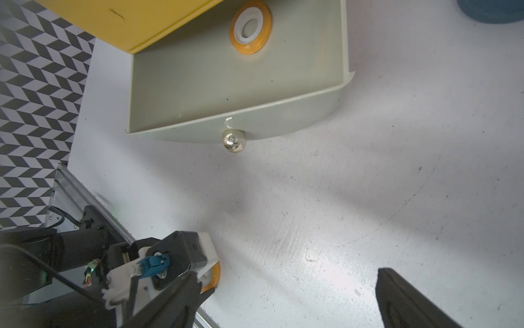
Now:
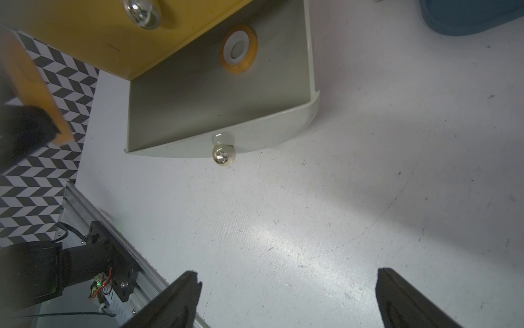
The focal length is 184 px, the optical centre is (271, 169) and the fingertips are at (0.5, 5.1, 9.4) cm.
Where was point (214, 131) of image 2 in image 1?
[225, 114]
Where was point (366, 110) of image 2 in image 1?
[387, 101]
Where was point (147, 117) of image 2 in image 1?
[150, 96]
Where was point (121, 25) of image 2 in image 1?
out of view
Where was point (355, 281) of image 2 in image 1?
[366, 277]
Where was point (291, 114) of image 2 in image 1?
[318, 97]
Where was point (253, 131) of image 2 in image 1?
[271, 115]
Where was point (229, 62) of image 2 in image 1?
[240, 41]
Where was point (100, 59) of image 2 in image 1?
[101, 28]
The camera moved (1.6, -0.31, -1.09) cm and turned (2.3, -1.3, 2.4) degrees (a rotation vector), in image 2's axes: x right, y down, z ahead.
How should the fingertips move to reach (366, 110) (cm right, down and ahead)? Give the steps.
Match in image 1: (387, 101)
Lens distortion: small
Corrected for the turn = (387, 101) rotated by (-2.3, 1.3, -2.4) degrees = (388, 104)
Disparity in x = 388 - 366 = 22 px
Pixels from centre = 388 - 271 = 117 px
Depth = (focal length × move right - pixels from centre × move ahead) / disparity = (184 × 1.6 - 117 × (-1.09)) / 22 = (294.4 - (-127.53)) / 22 = 421.93 / 22 = 19.2 cm
Right of the camera ≈ 9.8 cm
Down from the camera ≈ -5.8 cm
From the fingertips = (right, down, depth) - fingertips = (9.8, -5.8, 19.2) - (0.5, 5.1, 9.4) = (9.3, -10.9, 9.8) cm
Is that point where the fingertips would close? no
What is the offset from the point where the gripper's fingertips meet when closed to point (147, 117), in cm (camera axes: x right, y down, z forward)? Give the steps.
Match in image 1: (150, 96)
Lens distortion: small
Corrected for the turn = (150, 96) rotated by (-2.3, 1.3, -2.4) degrees = (155, 110)
Disparity in x = 155 - 147 = 8 px, too small to triangulate
Depth ≈ 21.7 cm
Right of the camera ≈ -14.9 cm
Down from the camera ≈ -5.8 cm
From the fingertips = (right, down, depth) - fingertips = (-14.9, -5.8, 21.7) - (0.5, 5.1, 9.4) = (-15.4, -10.9, 12.3) cm
Is that point where the fingertips would close? no
